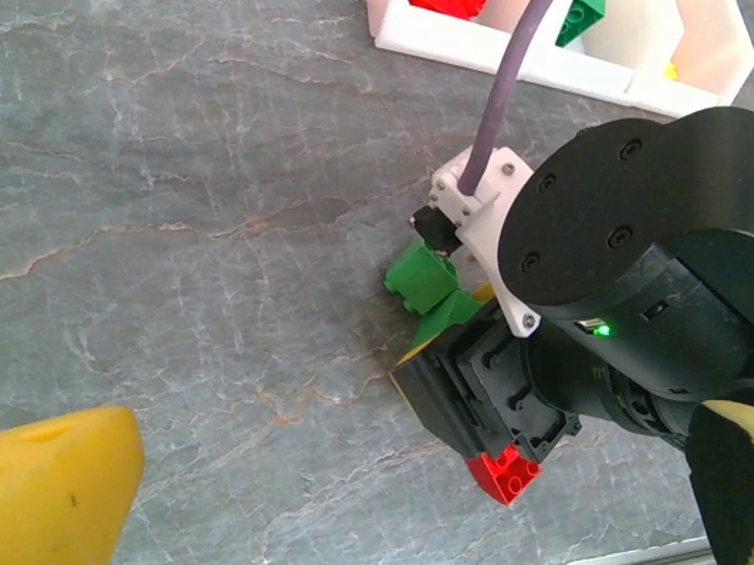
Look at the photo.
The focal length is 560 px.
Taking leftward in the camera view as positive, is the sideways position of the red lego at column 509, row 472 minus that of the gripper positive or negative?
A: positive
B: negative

B: negative

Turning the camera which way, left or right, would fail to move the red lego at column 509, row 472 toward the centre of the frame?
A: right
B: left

B: left

